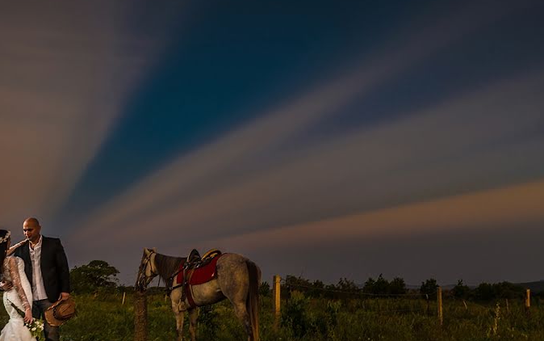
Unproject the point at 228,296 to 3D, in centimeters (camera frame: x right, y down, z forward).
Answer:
(-84, 247, 974)

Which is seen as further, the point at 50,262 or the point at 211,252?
the point at 211,252

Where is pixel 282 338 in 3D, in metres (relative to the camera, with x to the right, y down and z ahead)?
(0.22, 3.72, 10.97)

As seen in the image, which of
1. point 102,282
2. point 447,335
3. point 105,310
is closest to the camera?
point 447,335

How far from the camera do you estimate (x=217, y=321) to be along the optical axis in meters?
13.7

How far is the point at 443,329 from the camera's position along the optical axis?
531 inches

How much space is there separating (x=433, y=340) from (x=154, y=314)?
1001 cm

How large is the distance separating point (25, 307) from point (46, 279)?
47cm

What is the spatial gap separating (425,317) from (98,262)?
29.0 meters

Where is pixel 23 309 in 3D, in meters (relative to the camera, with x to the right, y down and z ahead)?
(-3.52, 1.96, 7.13)

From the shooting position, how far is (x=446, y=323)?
15.3m

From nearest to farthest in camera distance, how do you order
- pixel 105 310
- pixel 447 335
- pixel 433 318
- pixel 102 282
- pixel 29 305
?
pixel 29 305
pixel 447 335
pixel 433 318
pixel 105 310
pixel 102 282

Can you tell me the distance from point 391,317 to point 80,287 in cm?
2227

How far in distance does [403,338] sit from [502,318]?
6620mm

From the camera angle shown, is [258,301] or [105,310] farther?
[105,310]

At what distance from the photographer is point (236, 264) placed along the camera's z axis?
32.7 feet

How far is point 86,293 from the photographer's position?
29.0 metres

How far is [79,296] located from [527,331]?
73.7 feet

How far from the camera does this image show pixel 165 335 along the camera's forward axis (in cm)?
1336

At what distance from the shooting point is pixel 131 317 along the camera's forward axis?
56.2 ft

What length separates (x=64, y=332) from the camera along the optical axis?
14940mm

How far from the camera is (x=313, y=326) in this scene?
1193cm
